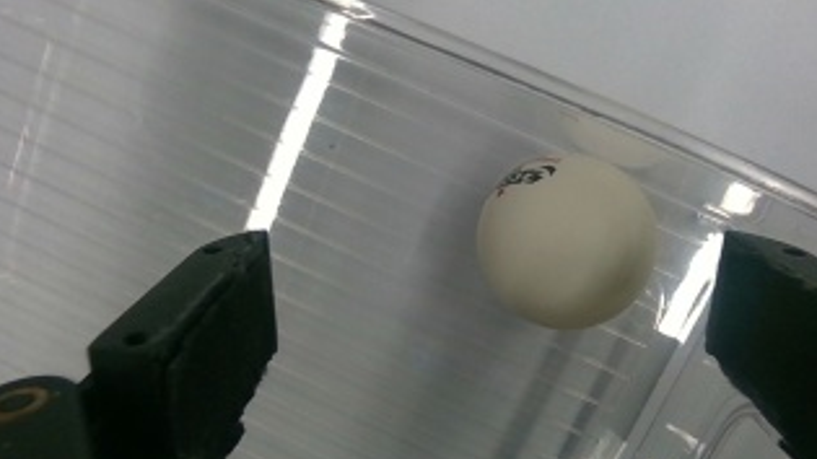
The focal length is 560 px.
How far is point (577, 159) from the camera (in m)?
0.122
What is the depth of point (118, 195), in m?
0.172
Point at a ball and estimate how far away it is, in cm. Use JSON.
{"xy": [566, 242], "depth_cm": 11.5}
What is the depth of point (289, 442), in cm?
17.7
